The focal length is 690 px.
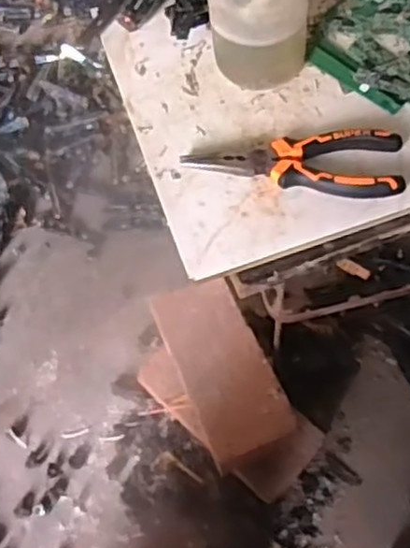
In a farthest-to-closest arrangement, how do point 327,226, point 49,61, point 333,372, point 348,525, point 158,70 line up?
point 49,61, point 333,372, point 348,525, point 158,70, point 327,226

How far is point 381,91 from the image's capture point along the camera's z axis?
0.523 metres

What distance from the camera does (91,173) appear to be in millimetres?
1031

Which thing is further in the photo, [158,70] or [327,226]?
[158,70]

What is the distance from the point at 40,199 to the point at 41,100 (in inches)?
6.69

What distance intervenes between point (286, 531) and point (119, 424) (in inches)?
9.18

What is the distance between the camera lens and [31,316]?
944 millimetres

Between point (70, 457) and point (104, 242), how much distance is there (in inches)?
11.68

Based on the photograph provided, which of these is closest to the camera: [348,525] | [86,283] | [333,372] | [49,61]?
[348,525]

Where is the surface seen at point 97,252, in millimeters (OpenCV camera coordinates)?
(-153, -32, 983)

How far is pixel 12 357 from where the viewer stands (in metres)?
0.919

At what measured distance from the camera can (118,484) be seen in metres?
0.838

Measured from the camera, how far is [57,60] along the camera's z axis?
1097 mm

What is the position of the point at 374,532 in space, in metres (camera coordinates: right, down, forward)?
(0.187, 0.282, 0.790)

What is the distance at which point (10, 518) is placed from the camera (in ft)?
2.706

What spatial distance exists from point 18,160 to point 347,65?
632 millimetres

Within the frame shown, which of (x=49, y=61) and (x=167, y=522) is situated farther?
(x=49, y=61)

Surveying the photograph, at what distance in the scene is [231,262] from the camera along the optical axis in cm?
47.0

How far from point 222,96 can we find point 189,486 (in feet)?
1.571

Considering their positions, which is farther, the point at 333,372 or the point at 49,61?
the point at 49,61

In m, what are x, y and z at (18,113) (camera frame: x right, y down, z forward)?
(-0.292, -0.251, 1.063)

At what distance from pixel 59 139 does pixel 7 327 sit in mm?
302

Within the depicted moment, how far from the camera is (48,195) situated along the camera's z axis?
102.4 centimetres
